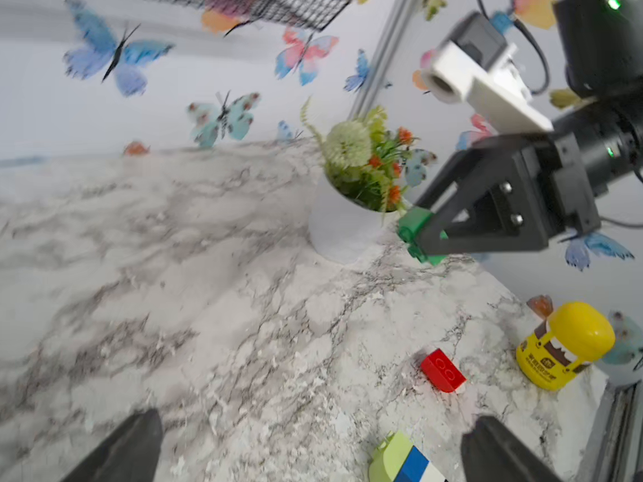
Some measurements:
1. Looking at the picture, what's the actual width of the white flower pot located at (x=343, y=225)? Report lengths in centimetres. A rough figure will do. Reply in plain English.
The real width of the white flower pot located at (x=343, y=225) is roughly 10 centimetres.
